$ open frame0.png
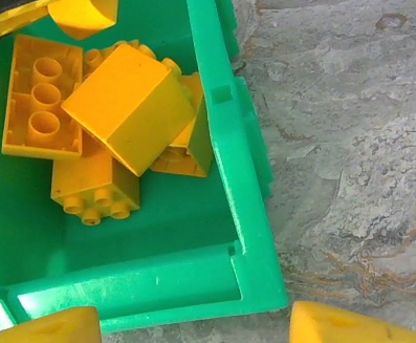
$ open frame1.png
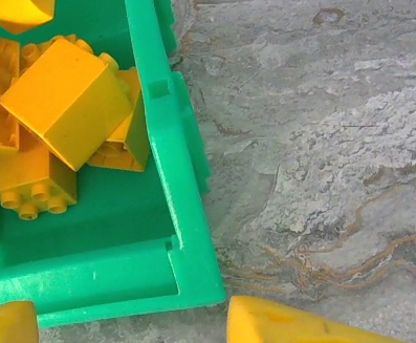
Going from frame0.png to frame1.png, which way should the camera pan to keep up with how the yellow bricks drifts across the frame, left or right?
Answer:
Left
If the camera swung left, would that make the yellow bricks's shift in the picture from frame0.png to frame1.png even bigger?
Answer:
No
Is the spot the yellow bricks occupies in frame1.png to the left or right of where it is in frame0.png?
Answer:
Left
